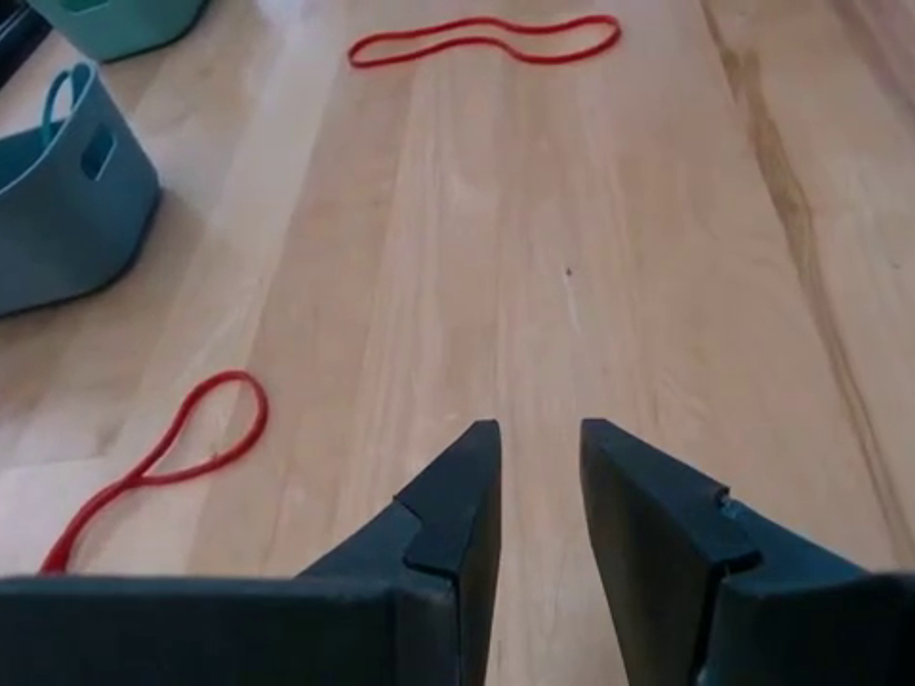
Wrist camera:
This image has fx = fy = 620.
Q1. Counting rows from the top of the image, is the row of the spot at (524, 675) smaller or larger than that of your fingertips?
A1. Larger.

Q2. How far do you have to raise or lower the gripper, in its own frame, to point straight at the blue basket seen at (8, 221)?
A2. Up: 2.2 centimetres.

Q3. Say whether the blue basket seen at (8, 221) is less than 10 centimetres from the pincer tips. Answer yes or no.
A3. No.

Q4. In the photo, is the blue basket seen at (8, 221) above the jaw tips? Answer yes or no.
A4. Yes.

